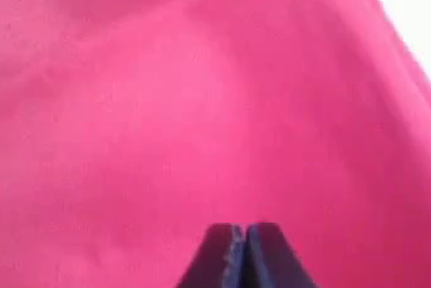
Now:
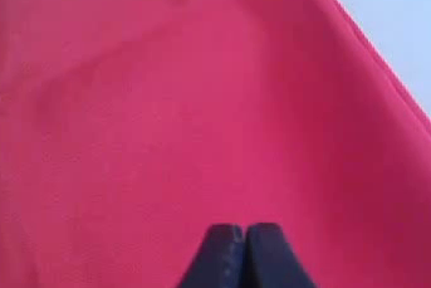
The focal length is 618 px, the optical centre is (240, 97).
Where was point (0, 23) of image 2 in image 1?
out of view
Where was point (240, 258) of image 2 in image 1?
on the gripper
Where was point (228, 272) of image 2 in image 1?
on the gripper
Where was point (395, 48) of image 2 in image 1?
out of view
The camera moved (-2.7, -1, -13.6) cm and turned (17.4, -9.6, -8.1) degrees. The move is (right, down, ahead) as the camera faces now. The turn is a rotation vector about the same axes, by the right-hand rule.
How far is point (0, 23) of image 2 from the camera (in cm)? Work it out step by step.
Match in image 1: out of view, so can't triangulate
Depth ≈ 35.0 cm
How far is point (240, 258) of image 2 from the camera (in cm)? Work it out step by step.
Match in image 1: it moves with the camera, so can't triangulate
Depth ≈ 10.1 cm
